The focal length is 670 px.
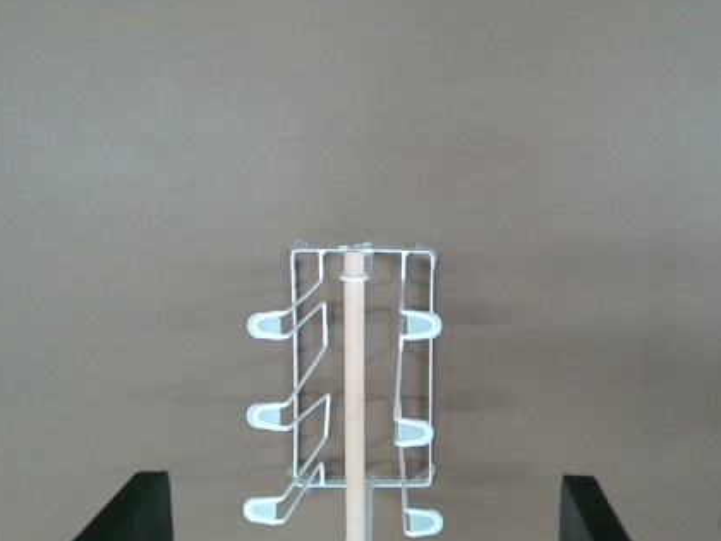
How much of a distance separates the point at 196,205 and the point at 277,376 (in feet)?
0.586

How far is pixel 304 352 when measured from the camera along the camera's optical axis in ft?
2.092

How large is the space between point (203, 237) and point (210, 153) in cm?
7.8

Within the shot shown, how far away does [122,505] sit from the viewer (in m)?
0.137

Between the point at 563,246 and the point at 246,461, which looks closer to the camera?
the point at 563,246

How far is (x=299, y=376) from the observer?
25.25 inches

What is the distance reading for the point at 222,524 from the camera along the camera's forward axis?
66.6 cm

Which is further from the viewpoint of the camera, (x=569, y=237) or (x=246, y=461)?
(x=246, y=461)

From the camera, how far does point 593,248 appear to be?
61.6 cm

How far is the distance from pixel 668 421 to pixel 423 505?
25.4 cm

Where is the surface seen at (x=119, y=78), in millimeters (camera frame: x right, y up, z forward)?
(-220, 176, 621)

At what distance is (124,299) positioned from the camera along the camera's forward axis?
2.114 feet

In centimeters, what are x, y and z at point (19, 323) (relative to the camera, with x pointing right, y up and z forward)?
(-32.2, -5.0, 65.2)

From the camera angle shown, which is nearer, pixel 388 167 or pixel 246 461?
pixel 388 167

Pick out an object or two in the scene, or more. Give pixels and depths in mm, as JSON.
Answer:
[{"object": "cup holder", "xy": [351, 402], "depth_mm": 463}]

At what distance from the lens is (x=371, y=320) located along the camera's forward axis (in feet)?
2.075

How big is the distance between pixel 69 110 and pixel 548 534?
2.007ft

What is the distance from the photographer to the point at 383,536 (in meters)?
0.659
